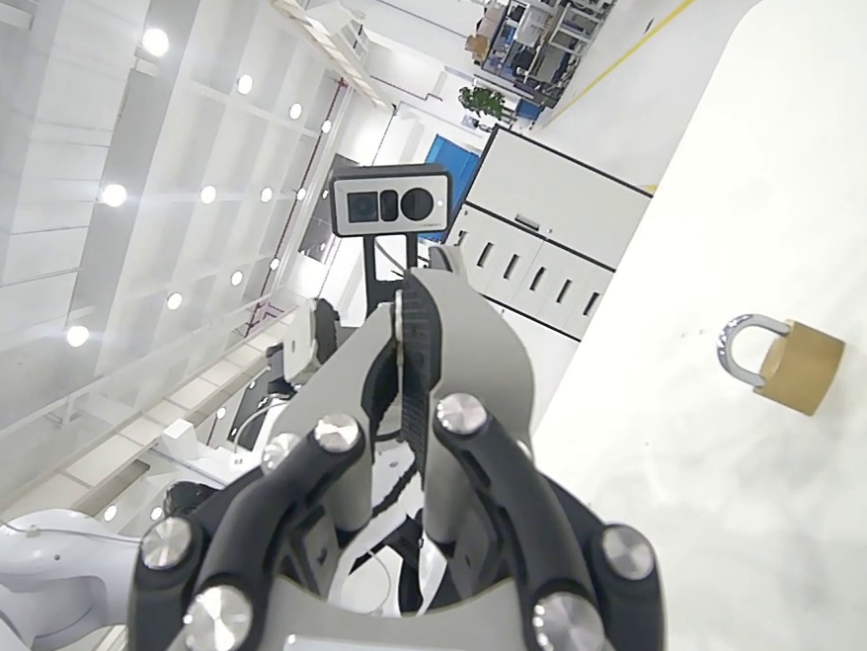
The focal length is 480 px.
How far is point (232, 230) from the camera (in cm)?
572.7
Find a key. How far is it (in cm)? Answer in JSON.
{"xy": [400, 321], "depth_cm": 12.0}
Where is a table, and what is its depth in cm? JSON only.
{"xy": [824, 130], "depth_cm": 31.5}
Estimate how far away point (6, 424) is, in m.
3.754
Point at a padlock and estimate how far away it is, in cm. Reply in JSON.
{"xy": [795, 380], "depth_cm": 24.4}
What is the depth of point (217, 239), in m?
5.562
